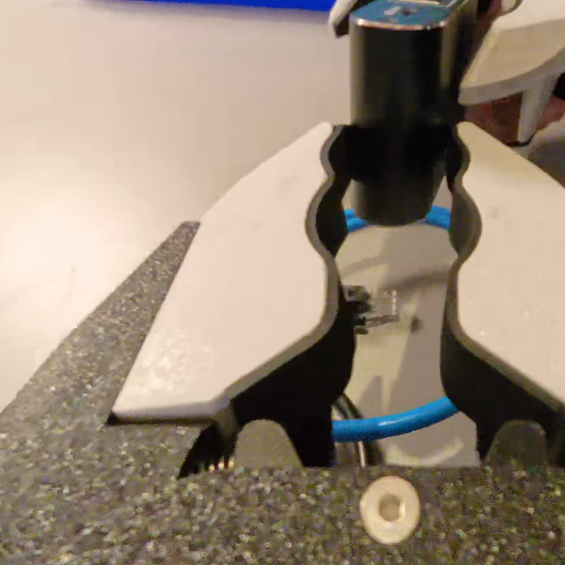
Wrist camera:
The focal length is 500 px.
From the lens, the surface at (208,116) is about 325 mm away.
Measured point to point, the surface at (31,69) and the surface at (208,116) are 150 mm apart.
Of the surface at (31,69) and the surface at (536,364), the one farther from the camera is the surface at (31,69).
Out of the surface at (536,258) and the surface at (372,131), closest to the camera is the surface at (536,258).
